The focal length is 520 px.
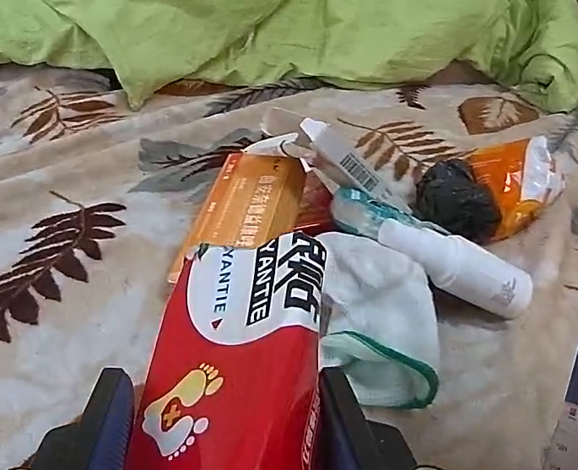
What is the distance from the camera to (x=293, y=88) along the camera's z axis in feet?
1.94

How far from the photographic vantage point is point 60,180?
36.3 cm

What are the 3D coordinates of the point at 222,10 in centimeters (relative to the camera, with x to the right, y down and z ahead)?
(-6.9, -25.1, 53.9)

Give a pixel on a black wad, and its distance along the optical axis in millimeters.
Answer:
(459,200), 320 millimeters

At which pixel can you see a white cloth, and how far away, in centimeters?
(383,314), 23.4 centimeters

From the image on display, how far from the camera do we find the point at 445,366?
0.25 meters

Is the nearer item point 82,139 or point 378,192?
point 378,192

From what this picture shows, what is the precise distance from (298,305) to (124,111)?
439mm

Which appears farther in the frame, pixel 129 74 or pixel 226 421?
pixel 129 74

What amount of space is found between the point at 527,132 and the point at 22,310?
20.54 inches

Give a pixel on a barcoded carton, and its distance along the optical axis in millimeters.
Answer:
(349, 158), 290 millimeters

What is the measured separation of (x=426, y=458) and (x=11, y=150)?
1.355ft

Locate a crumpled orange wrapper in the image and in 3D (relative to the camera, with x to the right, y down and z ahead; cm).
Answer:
[522,183], at (16.2, -3.6, 33.2)

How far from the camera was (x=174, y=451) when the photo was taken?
0.09 metres

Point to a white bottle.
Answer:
(463,263)

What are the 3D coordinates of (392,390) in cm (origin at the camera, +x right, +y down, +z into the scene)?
(4.6, 6.6, 21.5)

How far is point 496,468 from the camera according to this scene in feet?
0.63

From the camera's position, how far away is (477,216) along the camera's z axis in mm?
321

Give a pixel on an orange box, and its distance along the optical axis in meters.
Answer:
(252, 204), 0.289 meters

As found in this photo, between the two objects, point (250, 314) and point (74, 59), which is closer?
point (250, 314)

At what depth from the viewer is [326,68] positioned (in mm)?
615

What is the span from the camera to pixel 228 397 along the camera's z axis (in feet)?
0.31

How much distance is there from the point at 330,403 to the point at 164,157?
1.116ft
